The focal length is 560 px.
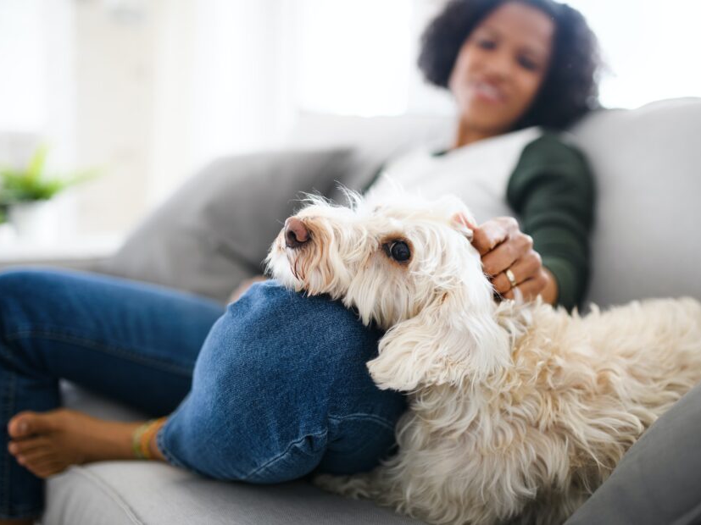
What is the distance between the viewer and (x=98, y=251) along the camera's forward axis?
6.18ft

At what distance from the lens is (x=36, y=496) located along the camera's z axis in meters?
1.09

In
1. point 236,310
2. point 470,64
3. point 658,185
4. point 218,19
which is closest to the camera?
point 236,310

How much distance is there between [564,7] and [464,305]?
1086 mm

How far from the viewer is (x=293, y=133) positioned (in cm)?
208

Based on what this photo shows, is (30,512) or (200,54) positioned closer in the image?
(30,512)

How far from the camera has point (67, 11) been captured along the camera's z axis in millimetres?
3700

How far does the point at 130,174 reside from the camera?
4030 millimetres

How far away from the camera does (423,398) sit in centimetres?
81

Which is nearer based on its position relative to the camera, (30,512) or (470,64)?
(30,512)

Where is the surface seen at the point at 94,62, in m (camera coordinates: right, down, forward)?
(-1.74, -1.36, 3.82)

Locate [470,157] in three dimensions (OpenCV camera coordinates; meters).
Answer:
(0.29, -0.25, 1.34)

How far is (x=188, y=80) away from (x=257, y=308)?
309 centimetres

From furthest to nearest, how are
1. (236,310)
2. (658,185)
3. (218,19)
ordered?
(218,19) → (658,185) → (236,310)

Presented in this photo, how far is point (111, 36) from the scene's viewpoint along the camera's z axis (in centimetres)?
381

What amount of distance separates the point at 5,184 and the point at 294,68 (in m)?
1.65

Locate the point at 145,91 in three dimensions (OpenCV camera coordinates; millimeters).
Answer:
(-1435, -1196, 3929)

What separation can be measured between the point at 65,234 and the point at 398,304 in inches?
150

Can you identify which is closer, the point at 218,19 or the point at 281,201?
the point at 281,201

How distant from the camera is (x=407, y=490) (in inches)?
31.5

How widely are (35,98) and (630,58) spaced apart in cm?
377

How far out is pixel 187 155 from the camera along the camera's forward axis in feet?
11.7

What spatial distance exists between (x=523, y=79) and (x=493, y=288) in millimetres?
833
